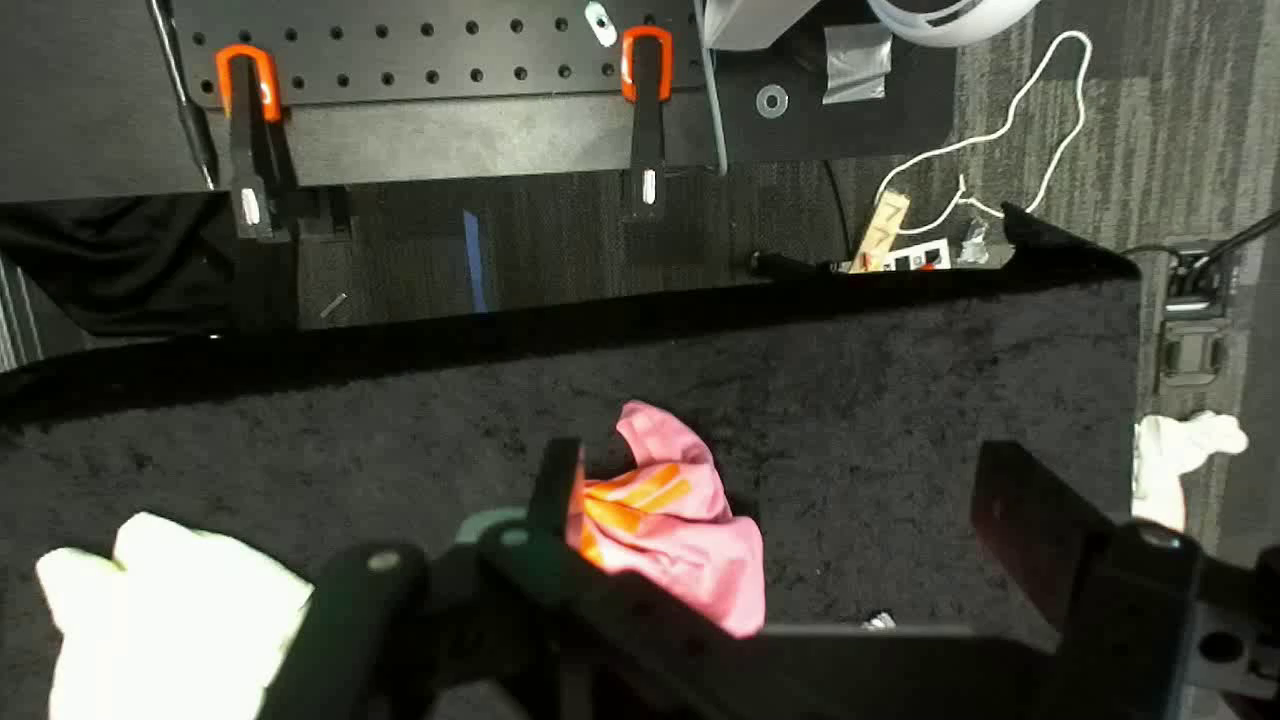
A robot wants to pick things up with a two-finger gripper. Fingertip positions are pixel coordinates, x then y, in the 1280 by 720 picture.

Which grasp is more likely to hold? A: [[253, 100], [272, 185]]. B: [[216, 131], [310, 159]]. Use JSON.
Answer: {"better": "B", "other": "too_narrow"}

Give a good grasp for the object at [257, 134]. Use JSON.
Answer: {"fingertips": [[226, 152], [299, 142]]}

